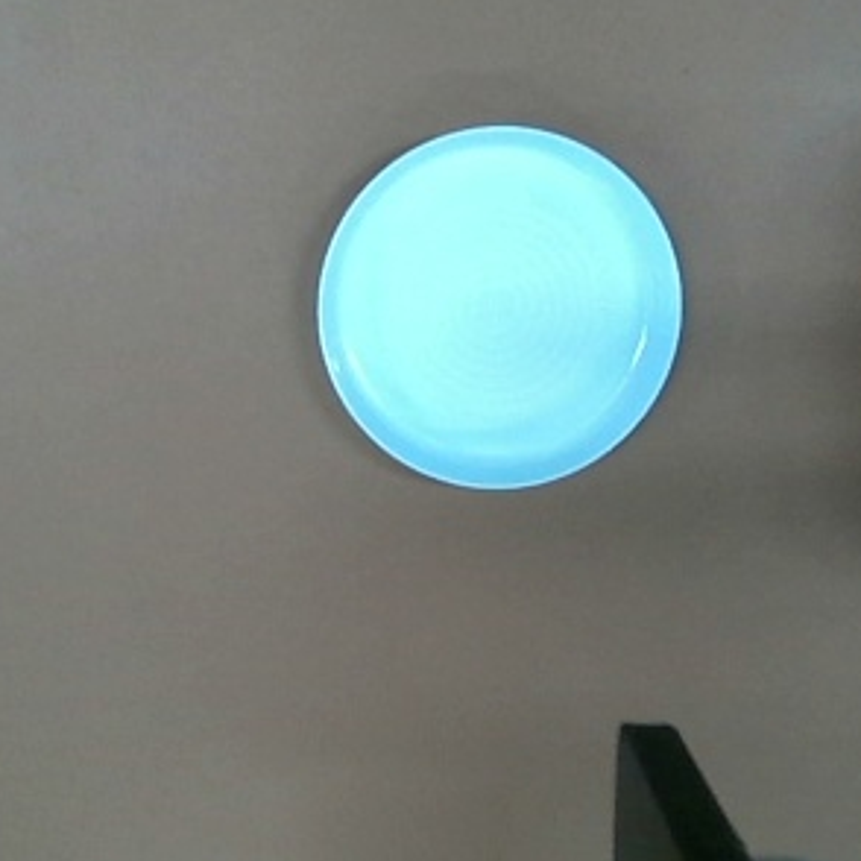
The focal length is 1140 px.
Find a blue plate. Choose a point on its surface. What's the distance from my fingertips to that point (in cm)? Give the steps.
Where the fingertips would meet: pixel (280, 787), depth ~ 16.4 cm
Blue plate: pixel (502, 273), depth ~ 59.2 cm
Forward = object depth - fingertip depth = 59.2 - 16.4 = 42.8 cm
Right of the fingertips ~ 8.8 cm
Down from the fingertips ~ -10.6 cm
Distance = sqrt(forward**2 + right**2 + down**2) = sqrt(42.8**2 + 8.8**2 + (-10.6)**2) = 45.0 cm
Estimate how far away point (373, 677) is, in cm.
62.3
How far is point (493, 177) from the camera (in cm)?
58.4
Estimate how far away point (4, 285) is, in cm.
59.6
